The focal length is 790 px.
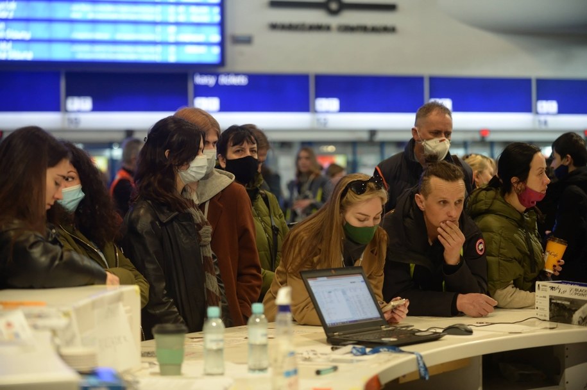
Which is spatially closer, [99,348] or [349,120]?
[99,348]

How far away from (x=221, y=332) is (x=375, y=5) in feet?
20.4

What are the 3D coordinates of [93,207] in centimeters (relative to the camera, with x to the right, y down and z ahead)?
(-80, 5, 314)

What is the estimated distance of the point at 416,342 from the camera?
113 inches

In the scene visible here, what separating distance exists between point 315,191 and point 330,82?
1.39 m

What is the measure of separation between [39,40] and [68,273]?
5.04 meters

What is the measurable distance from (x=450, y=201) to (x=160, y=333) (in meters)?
1.70

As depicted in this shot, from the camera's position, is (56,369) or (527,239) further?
(527,239)

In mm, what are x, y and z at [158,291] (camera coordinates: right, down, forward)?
(-541, 386, 3150)

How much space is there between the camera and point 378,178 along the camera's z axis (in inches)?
136

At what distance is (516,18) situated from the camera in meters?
8.27

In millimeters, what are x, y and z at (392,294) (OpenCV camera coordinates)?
(456, 459, 3627)

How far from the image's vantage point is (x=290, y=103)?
7.68 meters

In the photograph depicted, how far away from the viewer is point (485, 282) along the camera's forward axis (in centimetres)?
372

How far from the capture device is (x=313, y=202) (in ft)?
22.4

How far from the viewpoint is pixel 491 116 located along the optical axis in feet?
26.7

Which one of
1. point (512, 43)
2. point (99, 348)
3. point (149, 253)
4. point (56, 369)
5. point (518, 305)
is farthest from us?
point (512, 43)

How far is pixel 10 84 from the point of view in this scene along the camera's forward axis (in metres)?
7.14

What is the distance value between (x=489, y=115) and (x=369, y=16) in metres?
1.61

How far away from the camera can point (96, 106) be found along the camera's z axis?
7.33m

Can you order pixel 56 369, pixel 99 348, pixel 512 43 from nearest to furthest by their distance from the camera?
pixel 56 369 → pixel 99 348 → pixel 512 43

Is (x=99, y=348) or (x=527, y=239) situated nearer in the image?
(x=99, y=348)

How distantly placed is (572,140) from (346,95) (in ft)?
10.1
